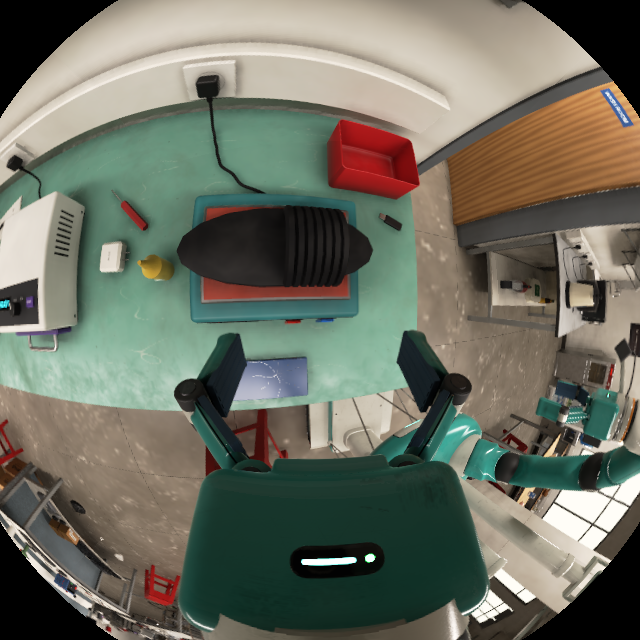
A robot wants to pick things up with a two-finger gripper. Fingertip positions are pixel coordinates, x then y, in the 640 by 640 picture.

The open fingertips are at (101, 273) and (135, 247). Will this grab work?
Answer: Yes

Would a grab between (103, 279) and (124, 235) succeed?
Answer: Yes

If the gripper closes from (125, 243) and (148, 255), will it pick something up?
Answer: No

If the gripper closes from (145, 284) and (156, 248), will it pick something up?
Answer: Yes

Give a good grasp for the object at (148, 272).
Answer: [[146, 280], [154, 252]]

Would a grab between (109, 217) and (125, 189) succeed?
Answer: No

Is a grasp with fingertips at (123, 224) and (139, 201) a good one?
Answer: Yes

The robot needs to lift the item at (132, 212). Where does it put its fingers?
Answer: [[128, 224], [141, 208]]

